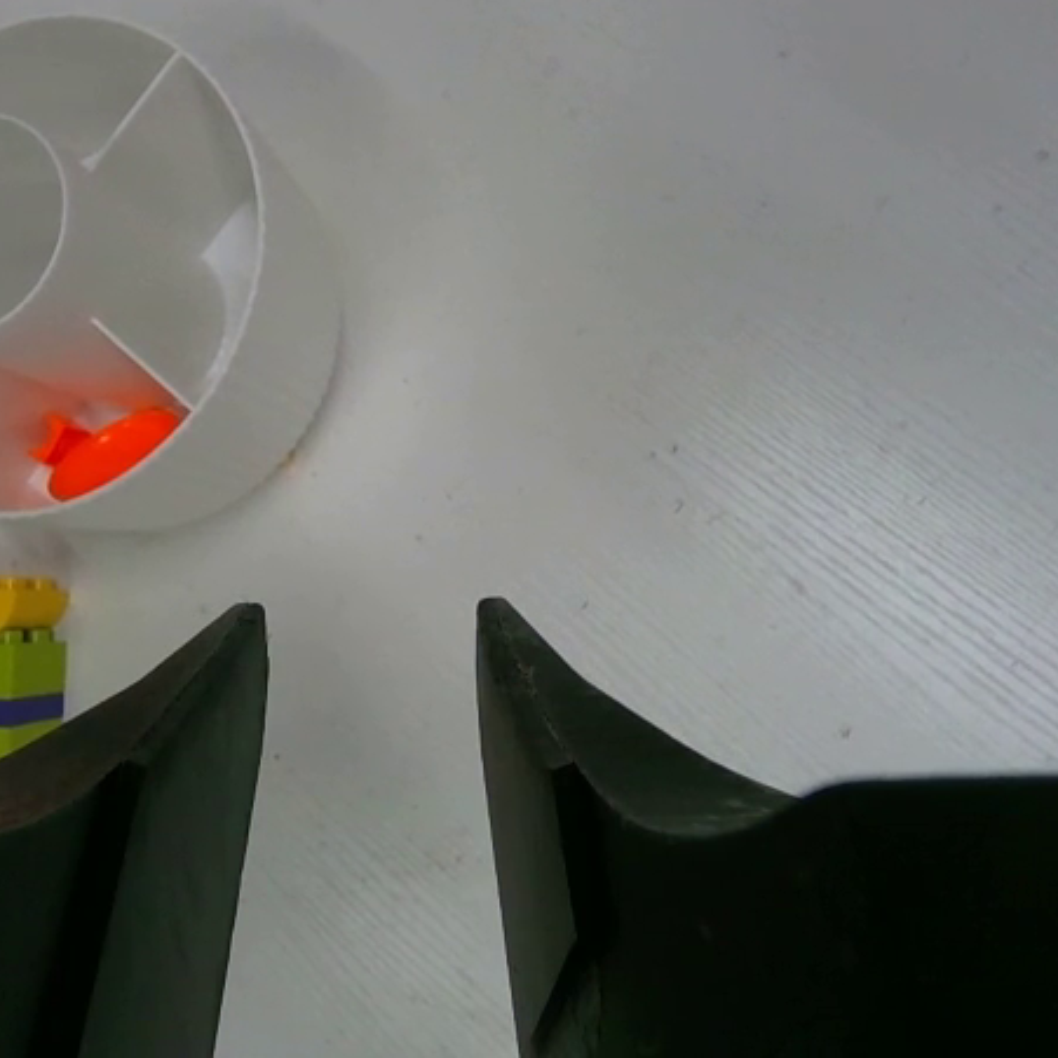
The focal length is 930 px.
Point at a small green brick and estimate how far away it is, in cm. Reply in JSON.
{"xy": [19, 665], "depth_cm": 32.6}
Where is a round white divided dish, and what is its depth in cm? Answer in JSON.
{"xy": [78, 224], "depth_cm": 23.6}
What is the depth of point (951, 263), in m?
0.288
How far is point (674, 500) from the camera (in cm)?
30.1
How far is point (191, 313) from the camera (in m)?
0.294
